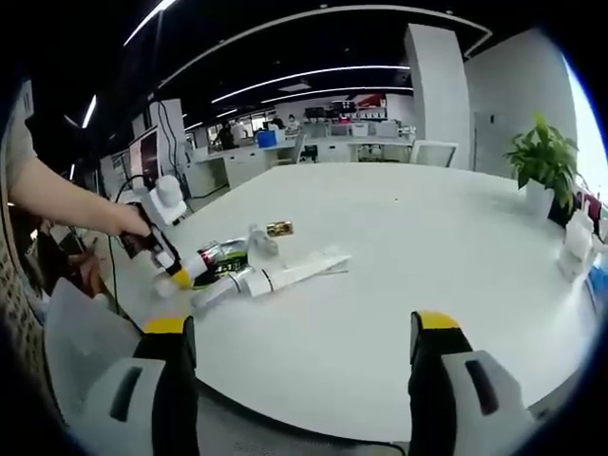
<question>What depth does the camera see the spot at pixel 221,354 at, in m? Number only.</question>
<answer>0.212</answer>
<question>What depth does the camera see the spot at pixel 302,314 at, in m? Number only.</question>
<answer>0.266</answer>
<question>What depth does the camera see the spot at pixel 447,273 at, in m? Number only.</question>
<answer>0.276</answer>
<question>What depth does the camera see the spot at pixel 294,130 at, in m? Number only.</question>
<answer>4.442</answer>
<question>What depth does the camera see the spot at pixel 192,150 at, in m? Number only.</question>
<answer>3.229</answer>
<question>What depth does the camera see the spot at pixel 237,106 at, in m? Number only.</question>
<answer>5.003</answer>
